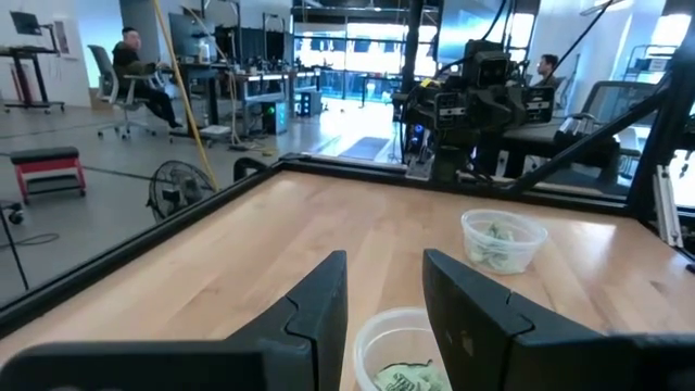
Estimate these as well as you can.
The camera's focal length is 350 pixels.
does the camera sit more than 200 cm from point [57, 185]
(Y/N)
Y
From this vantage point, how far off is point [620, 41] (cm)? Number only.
370.7
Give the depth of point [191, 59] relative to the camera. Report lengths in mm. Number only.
4032
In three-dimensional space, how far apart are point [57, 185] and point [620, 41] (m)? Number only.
5.523
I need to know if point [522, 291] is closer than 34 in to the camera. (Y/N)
Y
